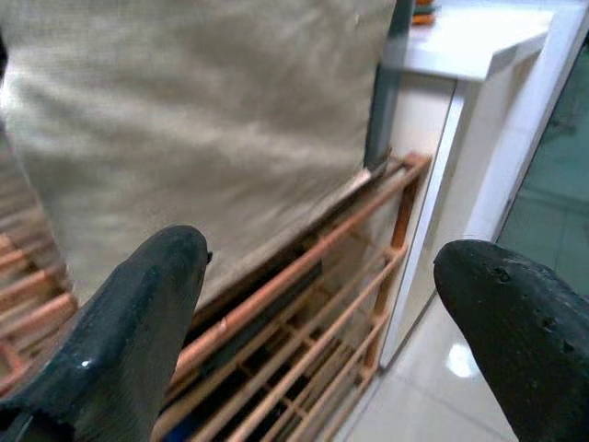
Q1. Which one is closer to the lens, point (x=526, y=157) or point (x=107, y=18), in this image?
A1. point (x=107, y=18)

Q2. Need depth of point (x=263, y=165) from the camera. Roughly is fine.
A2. 0.29 meters

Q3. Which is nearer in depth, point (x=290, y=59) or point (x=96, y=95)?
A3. point (x=96, y=95)

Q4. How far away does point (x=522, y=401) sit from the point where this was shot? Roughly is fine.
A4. 0.07 meters

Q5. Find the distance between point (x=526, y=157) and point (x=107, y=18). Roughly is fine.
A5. 0.99 meters

